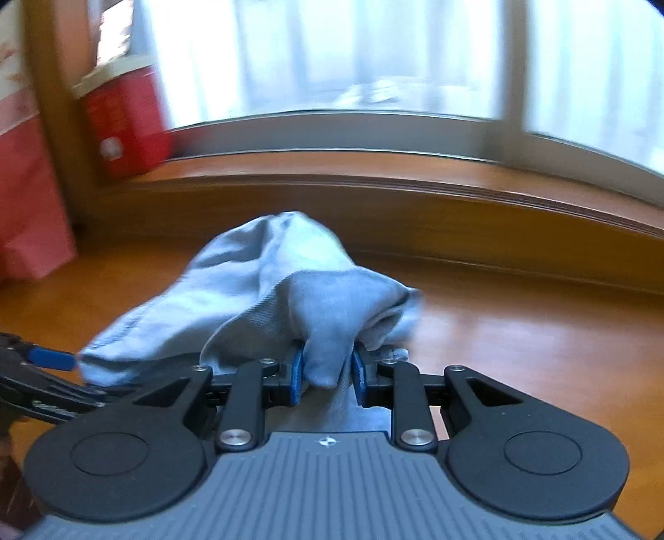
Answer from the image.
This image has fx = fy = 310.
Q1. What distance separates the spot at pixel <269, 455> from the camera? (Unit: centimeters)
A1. Roughly 5.4 centimeters

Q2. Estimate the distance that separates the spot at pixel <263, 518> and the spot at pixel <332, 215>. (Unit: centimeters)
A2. Roughly 30.2 centimeters

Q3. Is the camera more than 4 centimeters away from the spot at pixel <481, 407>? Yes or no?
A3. Yes

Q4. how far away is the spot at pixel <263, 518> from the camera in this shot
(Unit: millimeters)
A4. Roughly 38 millimeters

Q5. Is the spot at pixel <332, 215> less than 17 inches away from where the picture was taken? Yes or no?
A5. Yes

